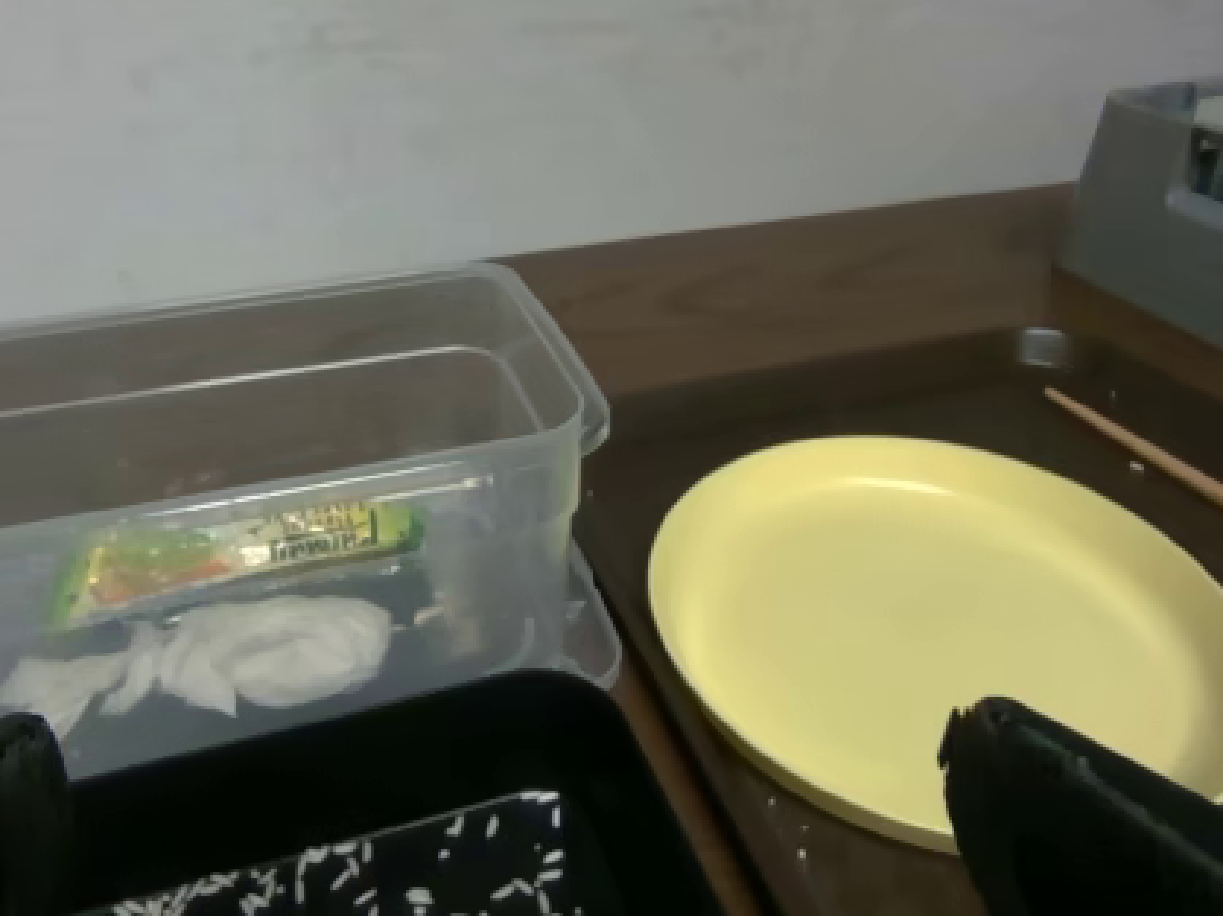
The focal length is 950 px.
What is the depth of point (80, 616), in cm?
24.5
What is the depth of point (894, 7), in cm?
60.4
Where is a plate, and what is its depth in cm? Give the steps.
Position in the image: (894, 579)
Endpoints: (686, 681), (1214, 583)
Apparent size = sqrt((1214 - 686)**2 + (681 - 583)**2) = 537 px
Real size ~ 17.6 cm
Depth = focal length * real size / apparent size = 950 * 17.6 / 537 = 31.1 cm
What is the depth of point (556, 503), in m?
0.271
